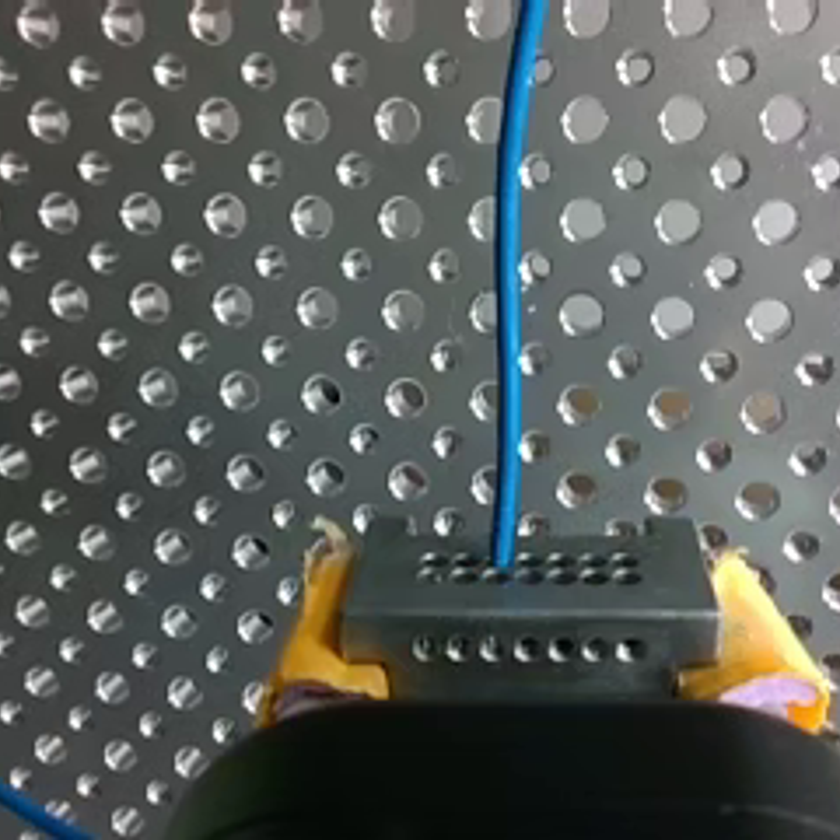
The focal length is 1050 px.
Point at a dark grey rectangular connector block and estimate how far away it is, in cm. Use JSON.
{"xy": [582, 624], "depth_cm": 11.5}
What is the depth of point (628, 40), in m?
0.213
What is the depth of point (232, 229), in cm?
23.8
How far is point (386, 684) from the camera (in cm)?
11.7
